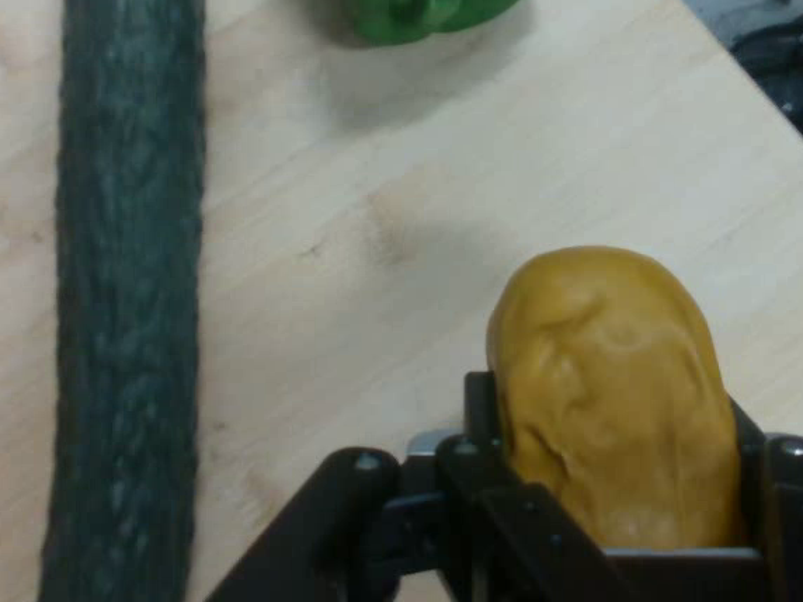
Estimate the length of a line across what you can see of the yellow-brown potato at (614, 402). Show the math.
True span ≈ 4.0 cm
Opposite edges: (501, 424), (722, 383)
Span in the image = √((722 − 501)² + (424 − 383)²) = 225 px
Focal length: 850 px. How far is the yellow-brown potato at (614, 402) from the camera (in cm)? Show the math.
Depth = focal length × true span / span in the image = 850 × 4.0 / 225 = 15.1 cm
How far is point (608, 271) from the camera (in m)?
0.159
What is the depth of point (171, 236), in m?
0.245
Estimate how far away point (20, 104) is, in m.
0.269
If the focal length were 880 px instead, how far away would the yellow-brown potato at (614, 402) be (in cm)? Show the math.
Depth = focal length × true span / span in the image = 880 × 4.0 / 225 = 15.6 cm
